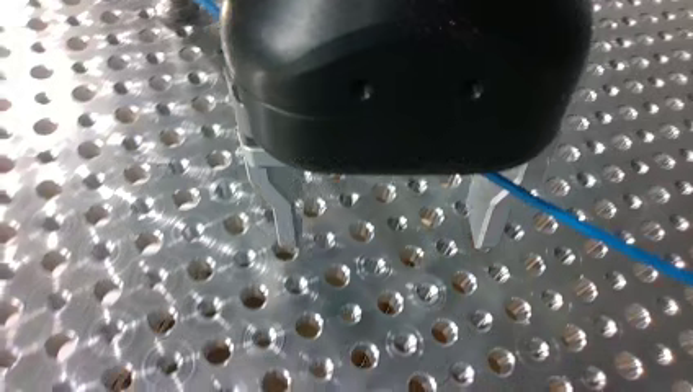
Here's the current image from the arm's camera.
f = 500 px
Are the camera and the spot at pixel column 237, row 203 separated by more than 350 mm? No.
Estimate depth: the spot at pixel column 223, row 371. 150 mm.
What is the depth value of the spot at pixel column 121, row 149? 184 mm.
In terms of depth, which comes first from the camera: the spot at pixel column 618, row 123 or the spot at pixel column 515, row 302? The spot at pixel column 515, row 302.
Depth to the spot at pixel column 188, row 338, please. 153 mm.
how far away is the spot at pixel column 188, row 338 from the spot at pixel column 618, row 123 203 mm.
